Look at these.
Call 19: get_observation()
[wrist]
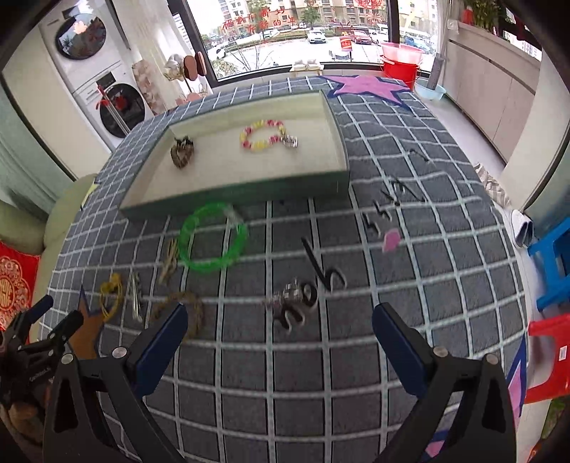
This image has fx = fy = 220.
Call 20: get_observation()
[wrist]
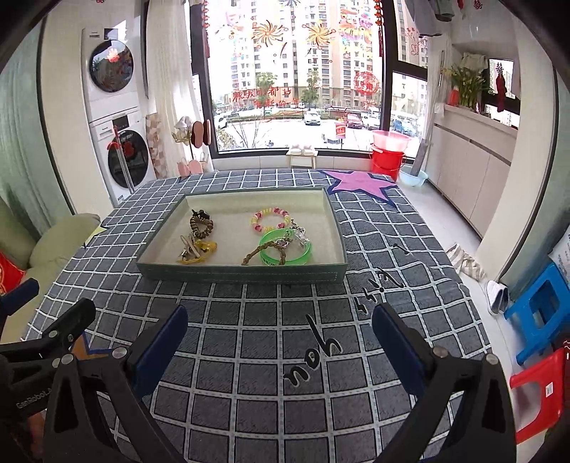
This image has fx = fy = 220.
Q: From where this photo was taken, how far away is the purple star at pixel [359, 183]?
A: About 0.509 meters.
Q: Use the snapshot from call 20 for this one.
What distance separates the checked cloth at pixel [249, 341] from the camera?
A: About 0.216 meters.
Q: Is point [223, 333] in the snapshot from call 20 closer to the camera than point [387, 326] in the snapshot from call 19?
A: No.
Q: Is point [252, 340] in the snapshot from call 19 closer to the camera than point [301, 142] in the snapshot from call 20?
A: Yes.
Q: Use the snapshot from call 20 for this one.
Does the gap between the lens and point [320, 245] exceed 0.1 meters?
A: Yes.
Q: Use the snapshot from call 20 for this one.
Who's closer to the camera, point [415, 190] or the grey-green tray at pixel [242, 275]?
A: The grey-green tray at pixel [242, 275].
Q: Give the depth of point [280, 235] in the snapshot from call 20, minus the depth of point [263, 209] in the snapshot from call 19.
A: 0.121 meters.
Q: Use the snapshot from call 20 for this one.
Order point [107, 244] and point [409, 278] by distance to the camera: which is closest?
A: Point [409, 278].
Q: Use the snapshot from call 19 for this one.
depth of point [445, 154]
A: About 0.221 meters.
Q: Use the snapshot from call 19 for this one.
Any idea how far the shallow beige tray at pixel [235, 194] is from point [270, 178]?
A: About 0.042 meters.
